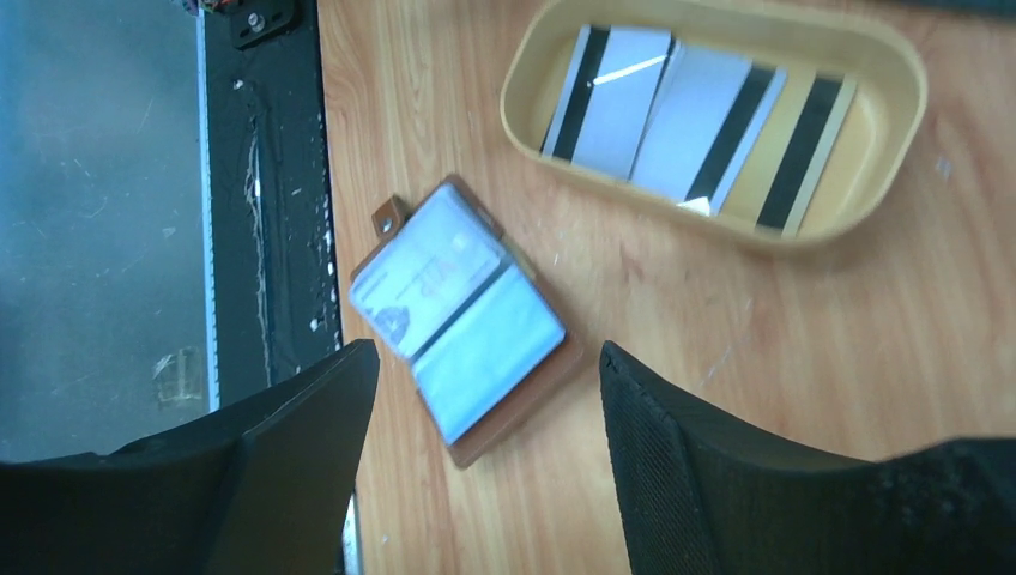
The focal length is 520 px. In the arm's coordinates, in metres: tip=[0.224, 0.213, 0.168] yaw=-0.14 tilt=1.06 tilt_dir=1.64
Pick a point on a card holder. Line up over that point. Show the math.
Card holder: pixel (562, 362)
Going straight down, the gripper lands at: (578, 357)
Offset right in the image ≈ -0.009 m
Offset up in the image ≈ -0.002 m
Image right, in the arm's axes = (cos(yaw), sin(yaw)) = (cos(-0.14), sin(-0.14)) = (0.990, -0.140)
Image up, in the arm's axes = (-sin(yaw), cos(yaw)) = (0.140, 0.990)
Move = offset right × image right + offset up × image up = -0.009 × (0.990, -0.140) + (-0.002) × (0.140, 0.990) = (-0.009, -0.001) m
Target = tip + move = (0.224, 0.213) + (-0.009, -0.001) = (0.215, 0.212) m
Distance to move = √((-0.009)² + (-0.001)²) = 0.009 m
Lined up before the move (within 0.02 m)? 0.009 < 0.02, so yes
